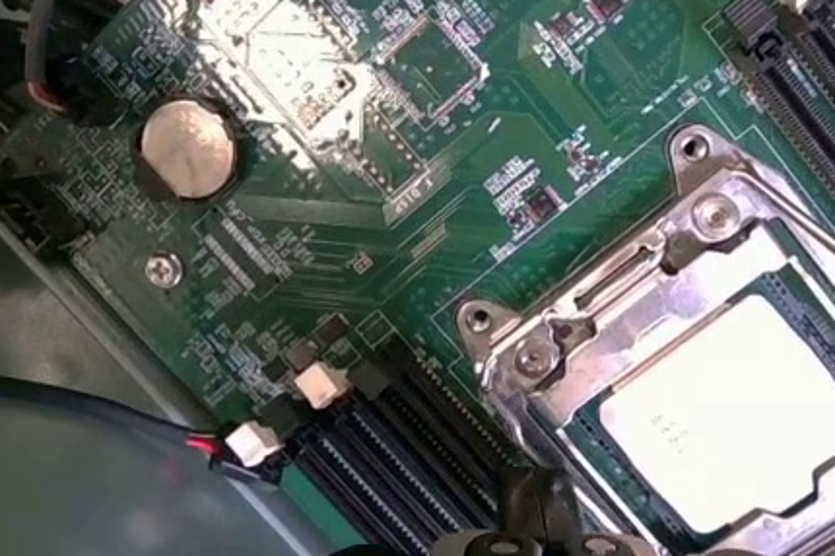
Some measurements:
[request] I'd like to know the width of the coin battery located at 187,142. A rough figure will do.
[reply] about 0.02 m
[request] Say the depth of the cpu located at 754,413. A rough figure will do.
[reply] about 0.16 m
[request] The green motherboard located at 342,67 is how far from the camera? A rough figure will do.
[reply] about 0.16 m
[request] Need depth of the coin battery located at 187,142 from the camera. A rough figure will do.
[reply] about 0.16 m
